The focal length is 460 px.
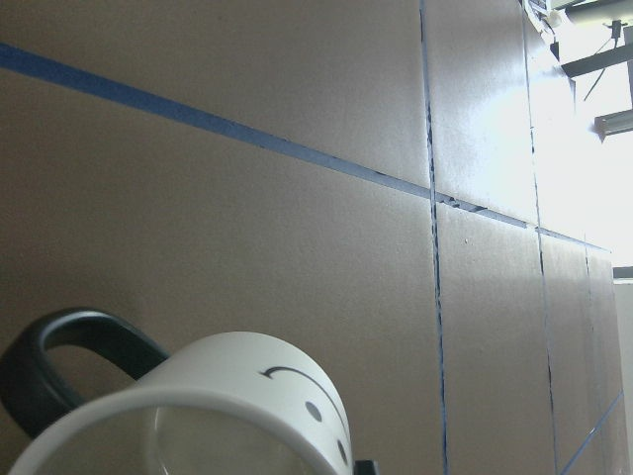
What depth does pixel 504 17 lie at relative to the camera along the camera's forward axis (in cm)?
69.1

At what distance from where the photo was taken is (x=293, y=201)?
0.977ft

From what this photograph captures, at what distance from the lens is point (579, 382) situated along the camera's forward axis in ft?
2.799

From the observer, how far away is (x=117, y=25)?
21.5 centimetres

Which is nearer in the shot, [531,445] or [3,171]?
[3,171]

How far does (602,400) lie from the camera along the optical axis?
1005 mm

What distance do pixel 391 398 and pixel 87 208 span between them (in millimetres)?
270

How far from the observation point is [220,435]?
17.1cm

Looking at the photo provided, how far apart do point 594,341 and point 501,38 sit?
2.287 ft

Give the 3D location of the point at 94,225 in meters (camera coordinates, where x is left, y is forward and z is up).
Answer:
(0.096, 0.199, 0.006)

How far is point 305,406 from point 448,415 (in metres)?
0.359

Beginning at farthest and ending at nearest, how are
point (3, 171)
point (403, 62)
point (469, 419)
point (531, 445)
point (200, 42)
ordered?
1. point (531, 445)
2. point (469, 419)
3. point (403, 62)
4. point (200, 42)
5. point (3, 171)

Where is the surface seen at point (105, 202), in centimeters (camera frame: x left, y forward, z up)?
(9.4, 20.4, 1.6)

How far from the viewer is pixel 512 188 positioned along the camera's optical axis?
64.9 cm

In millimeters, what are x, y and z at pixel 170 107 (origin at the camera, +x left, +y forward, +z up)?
(74, 234, 67)

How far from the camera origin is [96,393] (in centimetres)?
19.3

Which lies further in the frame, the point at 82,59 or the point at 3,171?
the point at 82,59

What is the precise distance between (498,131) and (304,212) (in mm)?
430

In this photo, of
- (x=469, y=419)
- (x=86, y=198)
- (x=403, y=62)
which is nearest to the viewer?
(x=86, y=198)

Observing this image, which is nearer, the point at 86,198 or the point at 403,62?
the point at 86,198

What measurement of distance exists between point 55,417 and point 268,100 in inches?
8.74

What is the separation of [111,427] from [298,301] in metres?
0.148

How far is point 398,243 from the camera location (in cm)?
39.6
